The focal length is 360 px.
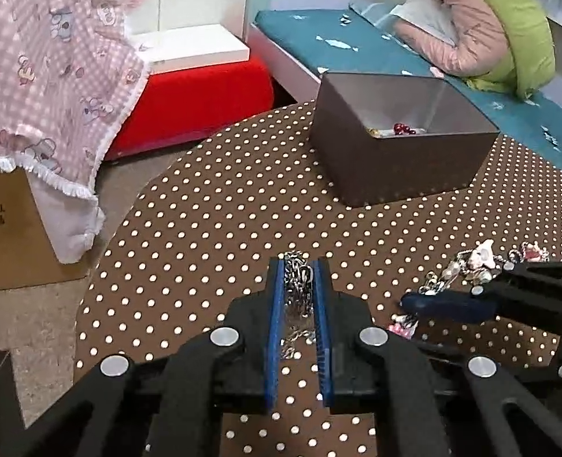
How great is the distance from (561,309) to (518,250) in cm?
13.9

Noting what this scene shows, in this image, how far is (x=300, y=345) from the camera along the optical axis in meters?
0.198

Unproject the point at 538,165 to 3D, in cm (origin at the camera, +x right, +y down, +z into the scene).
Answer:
(32.7, -7.0, 36.1)

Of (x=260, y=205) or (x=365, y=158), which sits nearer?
(x=365, y=158)

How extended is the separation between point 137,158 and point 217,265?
1191 millimetres

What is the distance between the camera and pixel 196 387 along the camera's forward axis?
6.6cm

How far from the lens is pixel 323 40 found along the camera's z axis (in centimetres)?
119.8

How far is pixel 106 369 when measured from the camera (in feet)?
0.222

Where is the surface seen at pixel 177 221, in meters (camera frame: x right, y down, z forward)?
(-0.072, -0.004, 0.242)

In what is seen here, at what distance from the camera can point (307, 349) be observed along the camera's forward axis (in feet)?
0.643

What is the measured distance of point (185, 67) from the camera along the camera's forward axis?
1085mm

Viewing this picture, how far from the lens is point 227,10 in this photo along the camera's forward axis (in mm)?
1278

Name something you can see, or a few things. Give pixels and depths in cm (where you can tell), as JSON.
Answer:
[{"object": "bed", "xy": [413, 49], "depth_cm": 130.2}, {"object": "brown box", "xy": [402, 147], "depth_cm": 23.4}, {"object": "silver chain necklace", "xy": [298, 294]}]

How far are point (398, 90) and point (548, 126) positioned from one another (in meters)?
1.266

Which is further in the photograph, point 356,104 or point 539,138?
point 539,138

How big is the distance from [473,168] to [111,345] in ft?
1.039

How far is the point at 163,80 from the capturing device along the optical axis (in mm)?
1042

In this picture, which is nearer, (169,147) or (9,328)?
(9,328)
